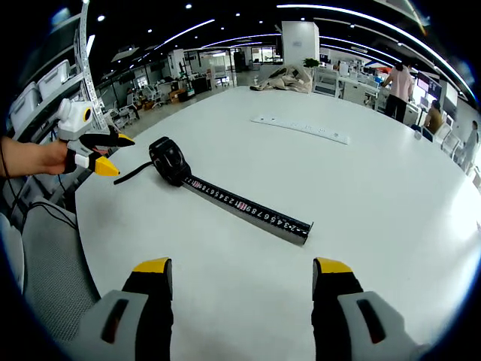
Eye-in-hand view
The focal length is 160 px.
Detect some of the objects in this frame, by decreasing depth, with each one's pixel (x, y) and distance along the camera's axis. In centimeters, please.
1. white office chair: [220, 74], 469.6 cm
2. cardboard box: [173, 95], 372.5 cm
3. white office chair: [127, 110], 324.4 cm
4. green potted plant: [308, 62], 247.0 cm
5. white power strip: [321, 131], 39.6 cm
6. black tape measure: [165, 155], 25.0 cm

